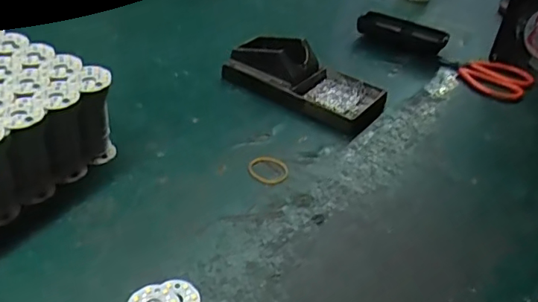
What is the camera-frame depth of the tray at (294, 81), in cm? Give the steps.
Edges: (236, 47), (382, 113)
Physical span across the line of sight ≈ 16.4 cm
Apparent span = √((382 − 236)² + (113 − 47)²) = 160 px
Focal length ≈ 520 px
Depth = focal length × physical span / apparent span = 520 × 16.4 / 160 = 53.3 cm
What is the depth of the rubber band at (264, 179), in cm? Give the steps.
Edges: (247, 170), (288, 170)
Physical span across the line of sight ≈ 3.5 cm
Apparent span = 288 − 247 = 41 px
Depth = focal length × physical span / apparent span = 520 × 3.5 / 41 = 44.4 cm
